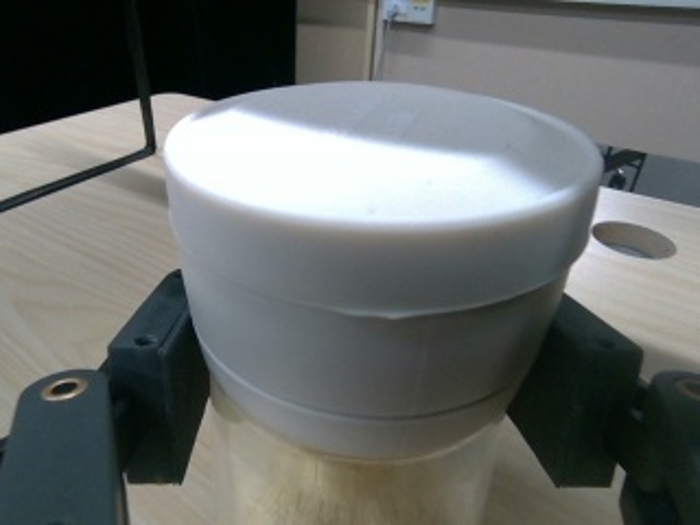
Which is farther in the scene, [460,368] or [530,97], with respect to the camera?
[530,97]

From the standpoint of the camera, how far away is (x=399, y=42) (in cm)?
158.1

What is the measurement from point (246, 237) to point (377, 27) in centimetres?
173.0

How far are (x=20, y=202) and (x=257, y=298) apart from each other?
0.370 m

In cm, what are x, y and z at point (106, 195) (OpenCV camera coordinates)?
(-19.1, -5.2, 35.6)

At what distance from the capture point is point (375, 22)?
1.594 meters

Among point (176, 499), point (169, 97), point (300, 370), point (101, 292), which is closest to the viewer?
point (300, 370)

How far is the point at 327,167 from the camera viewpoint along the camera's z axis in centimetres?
6.4

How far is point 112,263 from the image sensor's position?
0.282 m

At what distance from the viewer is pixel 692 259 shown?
0.345 metres

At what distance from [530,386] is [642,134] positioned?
150.9cm

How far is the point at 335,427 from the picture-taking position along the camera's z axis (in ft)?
0.222

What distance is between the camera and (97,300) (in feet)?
0.824

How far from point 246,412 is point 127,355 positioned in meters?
0.020

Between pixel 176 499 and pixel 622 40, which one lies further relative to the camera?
pixel 622 40

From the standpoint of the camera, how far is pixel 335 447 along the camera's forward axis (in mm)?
70

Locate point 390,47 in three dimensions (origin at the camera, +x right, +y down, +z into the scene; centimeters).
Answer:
(13.2, -72.0, 160.4)

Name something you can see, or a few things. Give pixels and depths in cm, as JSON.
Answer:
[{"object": "jar", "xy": [379, 263], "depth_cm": 5.4}]
